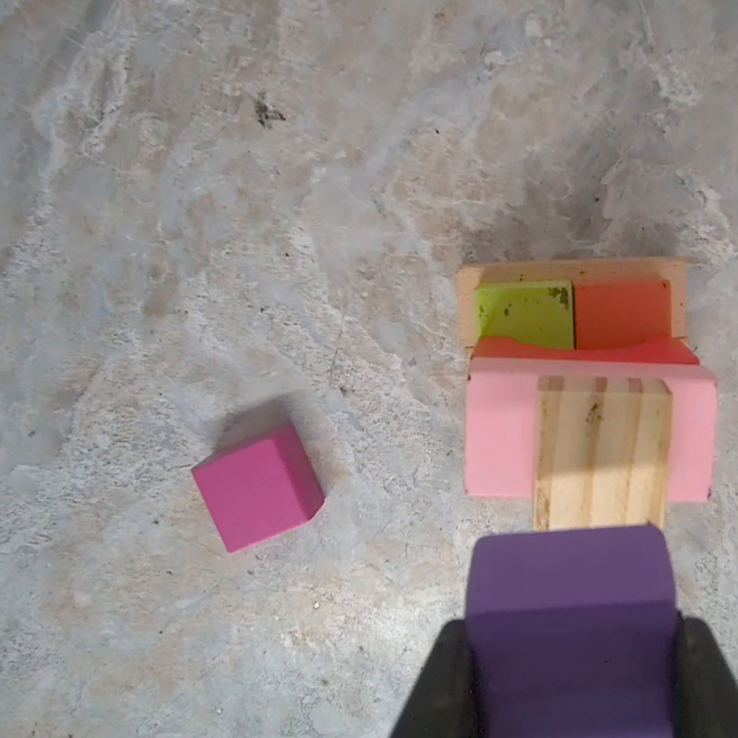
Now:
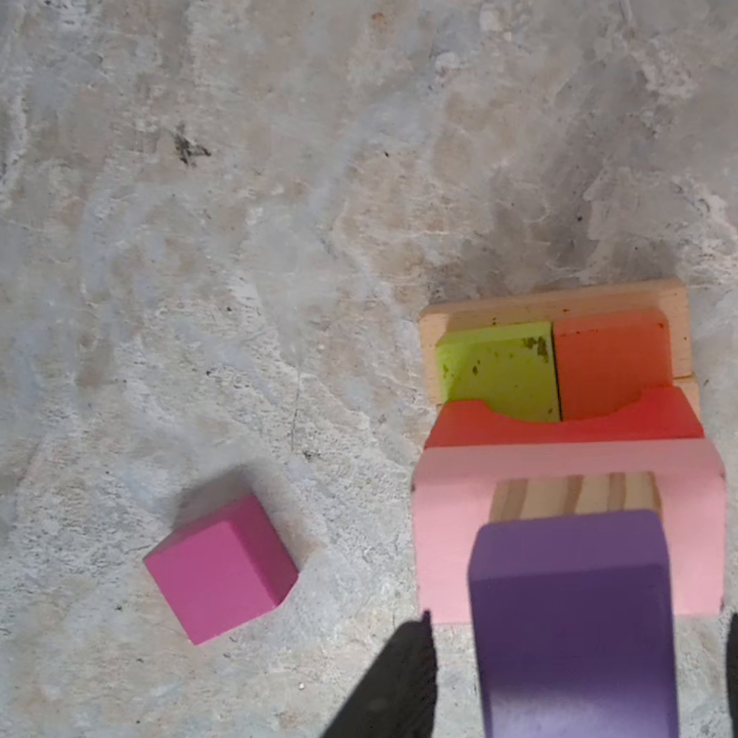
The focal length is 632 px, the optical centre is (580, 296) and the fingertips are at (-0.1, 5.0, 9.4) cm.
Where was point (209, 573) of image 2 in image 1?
[251, 483]
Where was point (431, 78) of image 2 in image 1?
[480, 71]
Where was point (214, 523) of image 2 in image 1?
[259, 440]
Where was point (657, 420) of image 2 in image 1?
[662, 352]
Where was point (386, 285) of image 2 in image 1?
[426, 243]
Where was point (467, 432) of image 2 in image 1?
[506, 351]
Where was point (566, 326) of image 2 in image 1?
[584, 281]
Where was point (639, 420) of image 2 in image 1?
[647, 351]
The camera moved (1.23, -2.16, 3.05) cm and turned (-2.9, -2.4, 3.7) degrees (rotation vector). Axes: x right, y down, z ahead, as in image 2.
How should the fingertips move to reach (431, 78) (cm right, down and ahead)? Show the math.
Match in image 1: (480, 71)
Lens distortion: small
Without the rotation = (480, 71) rotated by (2.9, 2.4, -3.7) degrees = (490, 42)
Shift in x = 490 - 431 = 59 px
Pixels from centre = 490 - 580 = -90 px
Depth = (focal length × move right - pixels from centre × move ahead) / shift = (632 × 1.23 - (-90) × 3.05) / 59 = (777.36 - (-274.5)) / 59 = 1051.86 / 59 = 17.8 cm
Right of the camera ≈ -4.2 cm
Down from the camera ≈ -5.8 cm
From the fingertips = (right, down, depth) - fingertips = (-4.2, -5.8, 17.8) - (-0.1, 5.0, 9.4) = (-4.1, -10.8, 8.4) cm
Would the fingertips close on that exact spot? no
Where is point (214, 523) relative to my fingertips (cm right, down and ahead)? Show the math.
Match in image 1: (259, 440)
Lens distortion: small
Without the rotation = (259, 440) rotated by (2.9, 2.4, -3.7) degrees = (303, 423)
Shift in y = 423 - 523 = -100 px
Pixels from centre = 423 - 296 = 127 px
Depth = (focal length × move down - pixels from centre × move ahead) / shift = (632 × (-2.16) - 127 × 3.05) / (-100) = (-1365.12 - 387.35) / (-100) = -1752.47 / (-100) = 17.5 cm
Right of the camera ≈ -10.1 cm
Down from the camera ≈ 5.8 cm
From the fingertips = (right, down, depth) - fingertips = (-10.1, 5.8, 17.5) - (-0.1, 5.0, 9.4) = (-10.0, 0.8, 8.1) cm
Would the fingertips close on that exact spot? no
